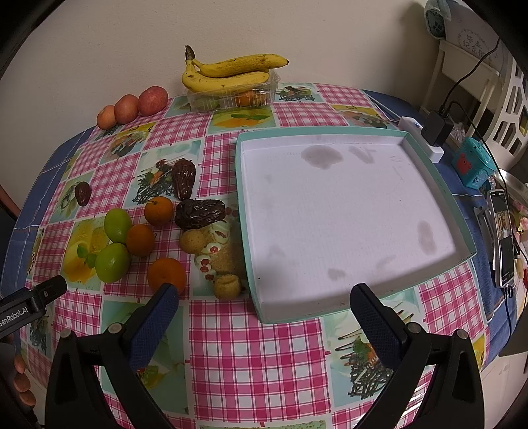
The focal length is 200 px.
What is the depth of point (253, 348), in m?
0.156
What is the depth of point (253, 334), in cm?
16.3
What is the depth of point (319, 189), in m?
0.234
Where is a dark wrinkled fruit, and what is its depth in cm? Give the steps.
Position in the image: (193, 213)
Endpoints: (175, 214), (225, 214)
Apparent size = 225 - 175 = 50 px
Real size ≈ 5.4 cm
Distance = focal length * real size / apparent size = 200 * 5.4 / 50 = 21.6 cm
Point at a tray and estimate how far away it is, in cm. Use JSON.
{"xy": [340, 207], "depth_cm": 22.1}
